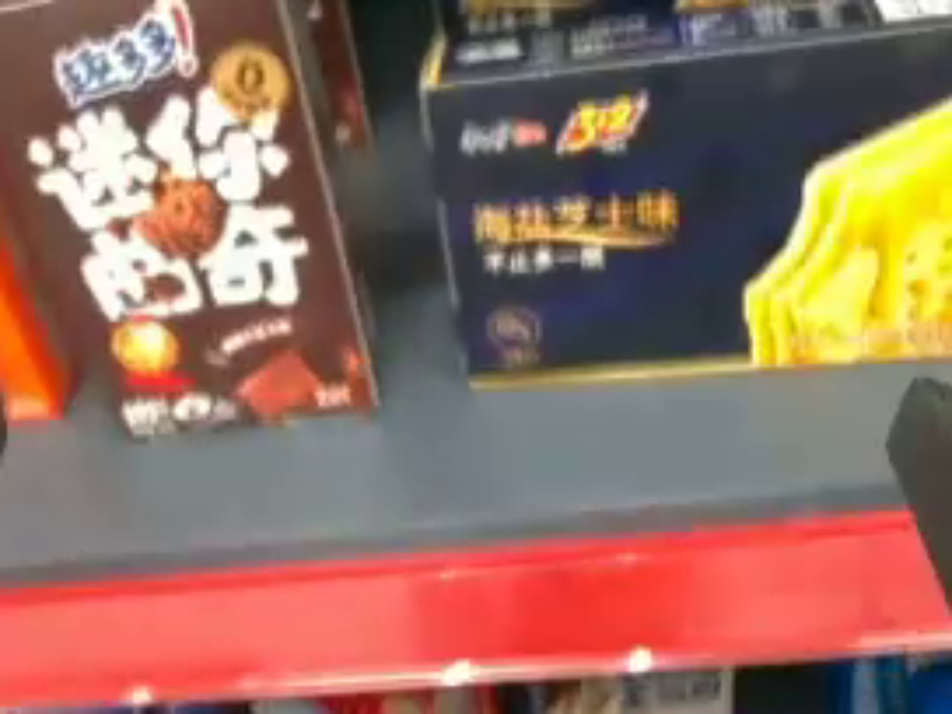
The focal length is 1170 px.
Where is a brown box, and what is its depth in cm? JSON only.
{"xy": [134, 61], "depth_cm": 30.3}
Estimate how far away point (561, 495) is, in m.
0.34
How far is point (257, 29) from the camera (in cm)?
29.6
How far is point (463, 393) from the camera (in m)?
0.38
